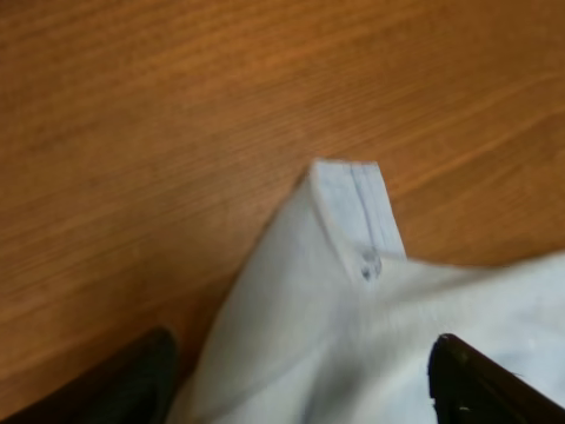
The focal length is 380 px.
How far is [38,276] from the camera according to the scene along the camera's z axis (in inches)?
6.21

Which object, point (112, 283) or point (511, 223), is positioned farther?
point (511, 223)

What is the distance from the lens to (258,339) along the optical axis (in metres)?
0.163

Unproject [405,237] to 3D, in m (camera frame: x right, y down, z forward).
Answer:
(0.059, 0.012, 0.180)

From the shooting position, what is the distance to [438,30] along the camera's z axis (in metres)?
0.206

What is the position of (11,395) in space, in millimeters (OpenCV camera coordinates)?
(-101, 69, 148)

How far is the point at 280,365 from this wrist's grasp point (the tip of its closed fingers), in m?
0.074

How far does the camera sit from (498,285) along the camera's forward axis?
7.10 inches

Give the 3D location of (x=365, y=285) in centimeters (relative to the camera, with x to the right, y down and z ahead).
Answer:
(3.8, 3.4, 17.3)

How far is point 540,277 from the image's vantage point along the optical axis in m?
0.184

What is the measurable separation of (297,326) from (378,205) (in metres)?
0.068

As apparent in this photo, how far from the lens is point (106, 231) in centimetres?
16.4

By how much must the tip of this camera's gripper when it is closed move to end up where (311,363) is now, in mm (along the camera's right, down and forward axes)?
(8, 31, 68)

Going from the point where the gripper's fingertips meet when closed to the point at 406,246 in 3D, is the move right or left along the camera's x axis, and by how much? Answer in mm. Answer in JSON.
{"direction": "right", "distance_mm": 54}

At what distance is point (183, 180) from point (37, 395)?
0.099 meters

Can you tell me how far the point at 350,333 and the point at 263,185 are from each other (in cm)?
7.7

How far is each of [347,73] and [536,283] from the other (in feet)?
0.467

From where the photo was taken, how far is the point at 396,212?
18.2 cm

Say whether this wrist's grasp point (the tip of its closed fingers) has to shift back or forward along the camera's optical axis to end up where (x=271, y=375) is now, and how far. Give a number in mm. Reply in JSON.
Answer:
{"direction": "forward", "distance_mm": 65}

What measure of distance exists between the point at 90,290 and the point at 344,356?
0.359 feet

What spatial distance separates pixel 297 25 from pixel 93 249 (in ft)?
0.473

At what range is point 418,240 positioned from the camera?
0.180m

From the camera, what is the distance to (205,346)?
16.0 centimetres

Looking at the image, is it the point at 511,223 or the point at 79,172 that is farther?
the point at 511,223
